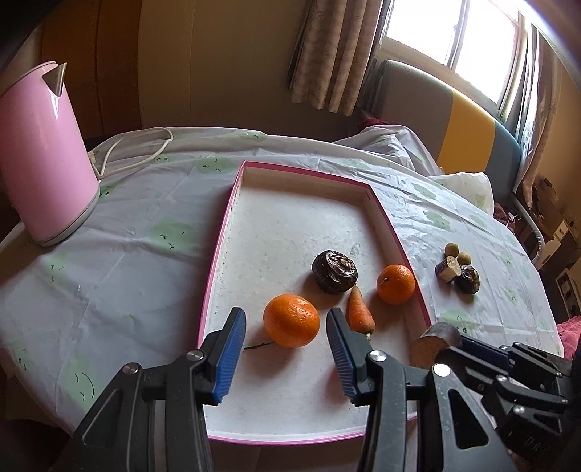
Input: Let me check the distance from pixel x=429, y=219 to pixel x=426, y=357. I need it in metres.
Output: About 0.299 metres, straight-line.
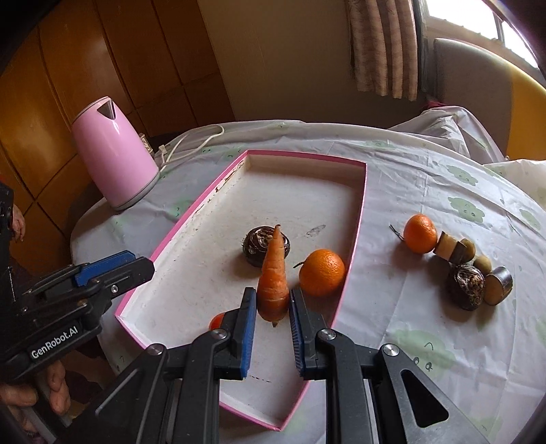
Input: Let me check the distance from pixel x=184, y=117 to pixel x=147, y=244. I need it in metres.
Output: About 1.297 metres, straight-line.
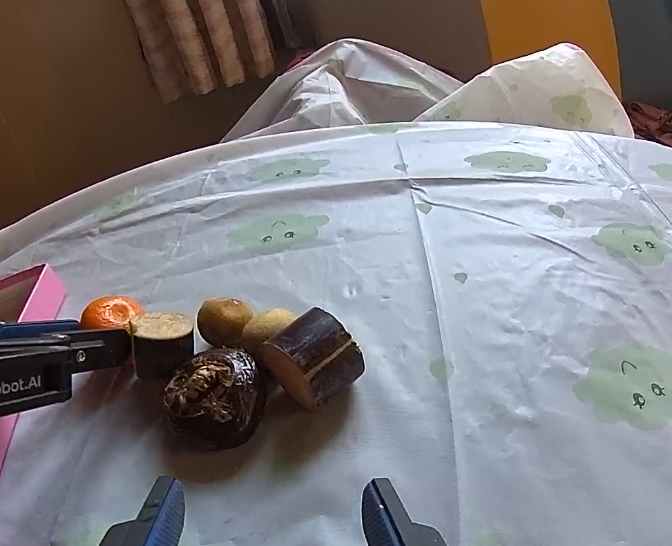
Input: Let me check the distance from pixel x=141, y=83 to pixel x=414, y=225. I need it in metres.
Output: About 1.138 metres, straight-line.
